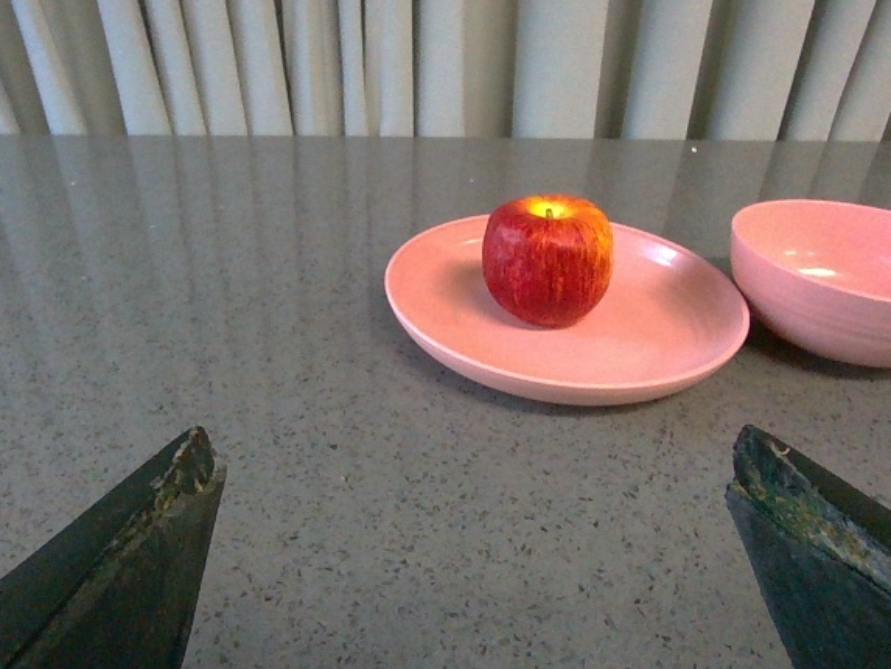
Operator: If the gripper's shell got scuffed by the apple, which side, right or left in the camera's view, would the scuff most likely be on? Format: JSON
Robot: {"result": "right"}
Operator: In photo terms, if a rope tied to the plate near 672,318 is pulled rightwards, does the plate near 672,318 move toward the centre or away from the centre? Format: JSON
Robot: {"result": "away from the centre"}
